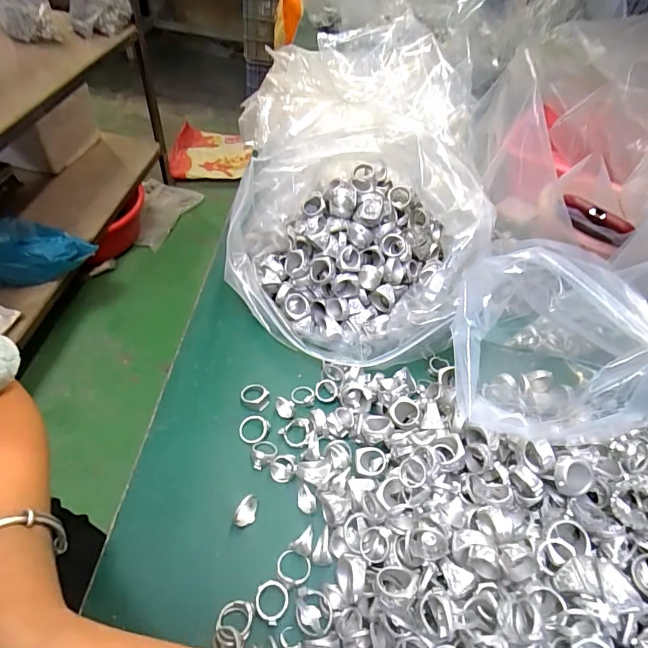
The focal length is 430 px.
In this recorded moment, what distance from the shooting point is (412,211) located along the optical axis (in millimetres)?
474

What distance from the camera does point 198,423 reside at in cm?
36.9

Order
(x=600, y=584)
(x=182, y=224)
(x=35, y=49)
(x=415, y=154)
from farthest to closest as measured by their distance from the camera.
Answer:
(x=182, y=224)
(x=35, y=49)
(x=415, y=154)
(x=600, y=584)

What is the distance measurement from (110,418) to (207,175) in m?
1.061

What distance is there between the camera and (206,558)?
307 mm

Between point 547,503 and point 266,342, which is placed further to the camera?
point 266,342

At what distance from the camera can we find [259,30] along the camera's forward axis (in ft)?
5.273

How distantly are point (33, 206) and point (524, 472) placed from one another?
1.506 metres

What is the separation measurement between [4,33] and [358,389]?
1484mm

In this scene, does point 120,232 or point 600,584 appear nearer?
point 600,584

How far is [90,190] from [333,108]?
122.2 cm

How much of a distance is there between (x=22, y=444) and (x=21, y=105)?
969 millimetres

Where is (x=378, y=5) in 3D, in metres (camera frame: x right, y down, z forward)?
(0.117, -0.687, 0.932)

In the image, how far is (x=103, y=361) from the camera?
1.221 m

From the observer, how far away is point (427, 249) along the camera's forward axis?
1.550 feet

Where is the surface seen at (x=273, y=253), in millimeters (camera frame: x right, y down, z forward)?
(-53, -75, 454)

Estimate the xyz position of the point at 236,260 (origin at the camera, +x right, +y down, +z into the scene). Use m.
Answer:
(-0.090, -0.066, 0.449)

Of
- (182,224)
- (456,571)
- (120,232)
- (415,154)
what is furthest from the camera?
(182,224)

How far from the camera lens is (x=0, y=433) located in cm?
27.4

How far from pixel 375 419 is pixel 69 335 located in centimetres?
118.6

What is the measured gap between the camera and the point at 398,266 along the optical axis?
44.5 cm

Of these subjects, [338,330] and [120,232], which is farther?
[120,232]

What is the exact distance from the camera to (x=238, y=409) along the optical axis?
37.9cm
